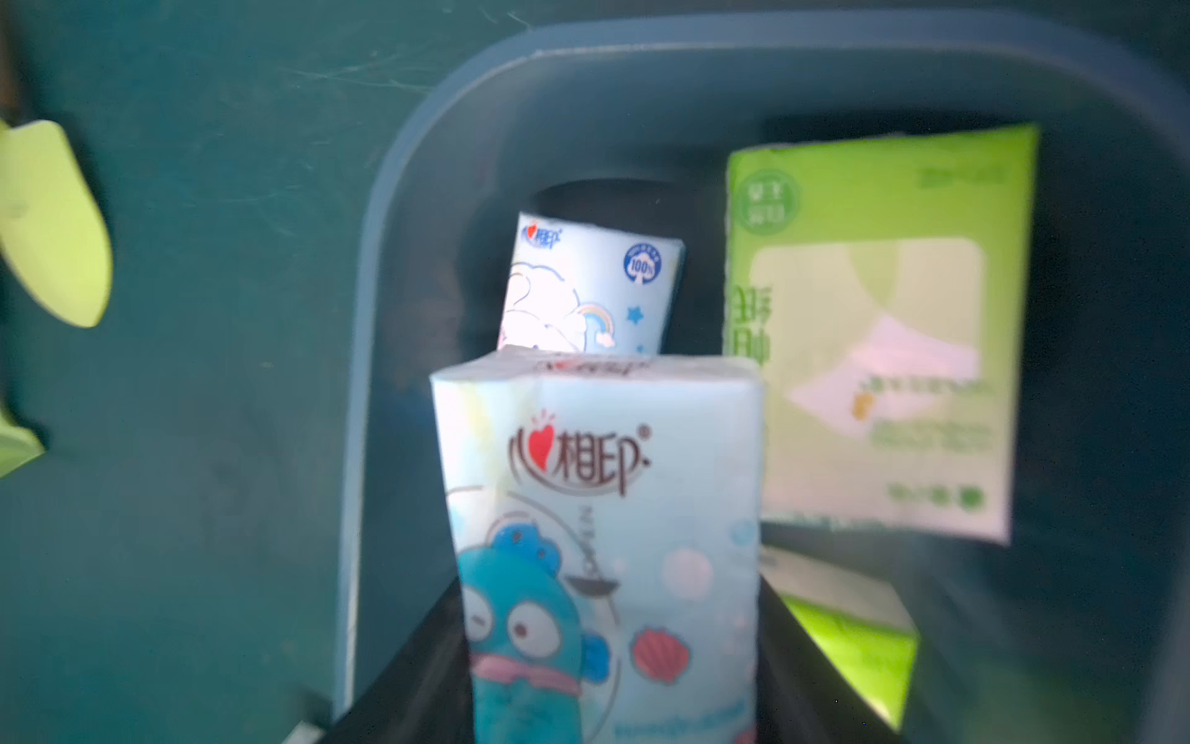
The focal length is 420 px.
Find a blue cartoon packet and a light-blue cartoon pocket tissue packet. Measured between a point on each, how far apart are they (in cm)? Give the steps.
Blue cartoon packet: pixel (592, 280), depth: about 12.0 cm
Light-blue cartoon pocket tissue packet: pixel (605, 456), depth: about 6.1 cm
Gap in the image plane: about 3.4 cm
Depth gap = 12.0 - 6.1 = 5.9 cm
Straight-line distance = sqrt(gap in the image plane^2 + depth gap^2) = sqrt(3.4^2 + 5.9^2) = 6.8 cm
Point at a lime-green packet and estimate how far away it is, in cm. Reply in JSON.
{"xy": [877, 234], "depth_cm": 8.3}
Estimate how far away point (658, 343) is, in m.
0.121
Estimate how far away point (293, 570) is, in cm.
20.0
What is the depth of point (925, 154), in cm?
8.1
